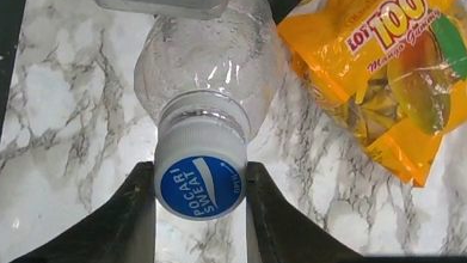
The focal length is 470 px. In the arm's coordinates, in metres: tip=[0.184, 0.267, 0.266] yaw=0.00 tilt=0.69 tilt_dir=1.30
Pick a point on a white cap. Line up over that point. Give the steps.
White cap: pixel (200, 161)
Where the gripper would land: (203, 173)
Error right in the image ≈ -0.004 m
Error up in the image ≈ 0.009 m
Image right, in the arm's axes = (cos(yaw), sin(yaw)) = (cos(0.00), sin(0.00)) = (1.000, 0.000)
Image up, in the arm's axes = (-sin(yaw), cos(yaw)) = (0.000, 1.000)
Move = error right × image right + error up × image up = -0.004 × (1.000, 0.000) + 0.009 × (0.000, 1.000) = (-0.004, 0.009) m
Goal = tip + move = (0.184, 0.267) + (-0.004, 0.009) = (0.180, 0.276) m
Length of the move = √((-0.004)² + 0.009²) = 0.010 m
Lined up already (within 0.02 m)? 0.010 < 0.02, so yes
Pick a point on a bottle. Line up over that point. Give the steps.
Bottle: pixel (208, 75)
Where the gripper would land: (203, 173)
Error right in the image ≈ 0.008 m
Error up in the image ≈ 0.026 m
Image right, in the arm's axes = (cos(yaw), sin(yaw)) = (cos(0.00), sin(0.00)) = (1.000, 0.000)
Image up, in the arm's axes = (-sin(yaw), cos(yaw)) = (0.000, 1.000)
Move = error right × image right + error up × image up = 0.008 × (1.000, 0.000) + 0.026 × (0.000, 1.000) = (0.008, 0.026) m
Goal = tip + move = (0.184, 0.267) + (0.008, 0.026) = (0.192, 0.293) m
Length of the move = √(0.008² + 0.026²) = 0.027 m
Lined up already (within 0.02 m)? 0.027 ≥ 0.02, so no
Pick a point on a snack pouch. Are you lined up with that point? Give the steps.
Snack pouch: pixel (393, 57)
Where the gripper would land: (203, 173)
Error right in the image ≈ 0.180 m
Error up in the image ≈ 0.014 m
Image right, in the arm's axes = (cos(yaw), sin(yaw)) = (cos(0.00), sin(0.00)) = (1.000, 0.000)
Image up, in the arm's axes = (-sin(yaw), cos(yaw)) = (0.000, 1.000)
Move = error right × image right + error up × image up = 0.180 × (1.000, 0.000) + 0.014 × (0.000, 1.000) = (0.180, 0.014) m
Goal = tip + move = (0.184, 0.267) + (0.180, 0.014) = (0.364, 0.281) m
Length of the move = √(0.180² + 0.014²) = 0.181 m
Lined up (within 0.02 m)? 0.181 ≥ 0.02, so no
